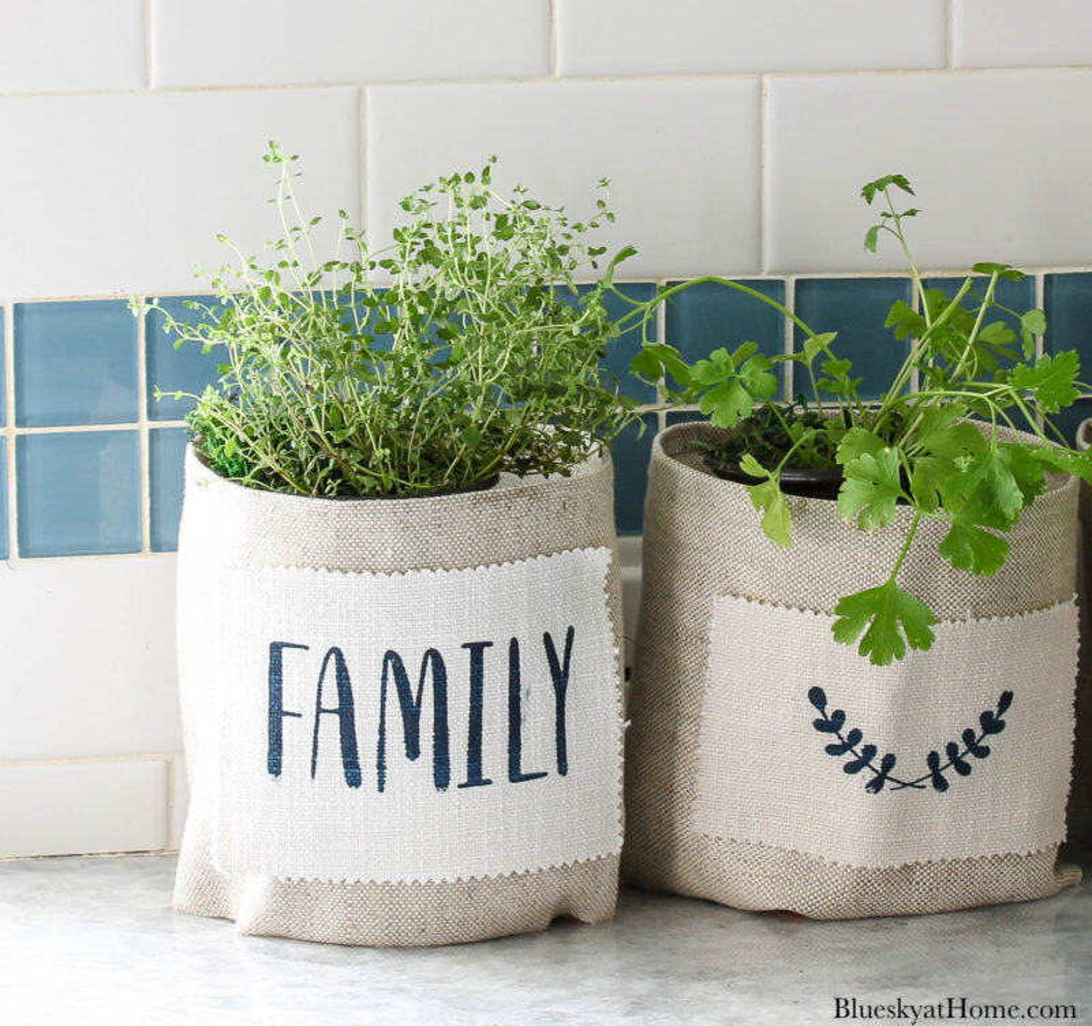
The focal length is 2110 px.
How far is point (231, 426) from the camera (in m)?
0.711
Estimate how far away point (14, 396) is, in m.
0.804
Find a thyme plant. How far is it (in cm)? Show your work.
Position in the image: (408, 348)
Edge pixels: (159, 393), (605, 315)
Size in the image = sqrt((605 - 159)^2 + (393 - 315)^2) = 453 px
True size: about 15.4 cm
Distance from the camera = focal length * true size / size in the image = 2110 * 15.4 / 453 = 71.7 cm
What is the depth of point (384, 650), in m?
0.697
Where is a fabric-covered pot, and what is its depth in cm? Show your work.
Position in the image: (840, 723)
Edge pixels: (639, 633), (1065, 793)
Size in the image = sqrt((1065 - 639)^2 + (793 - 633)^2) = 455 px
True size: about 15.8 cm
Distance from the camera = focal length * true size / size in the image = 2110 * 15.8 / 455 = 73.3 cm
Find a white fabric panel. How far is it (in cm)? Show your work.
Position in the image: (412, 790)
Edge pixels: (220, 729), (617, 712)
Size in the image = sqrt((617 - 220)^2 + (729 - 712)^2) = 397 px
True size: about 13.3 cm
Distance from the camera = focal length * true size / size in the image = 2110 * 13.3 / 397 = 70.7 cm
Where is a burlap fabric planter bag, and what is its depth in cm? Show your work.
Position in the image: (400, 708)
Edge pixels: (355, 942), (445, 495)
Size in the image = sqrt((445 - 355)^2 + (942 - 495)^2) = 456 px
True size: about 15.3 cm
Distance from the camera = focal length * true size / size in the image = 2110 * 15.3 / 456 = 70.8 cm
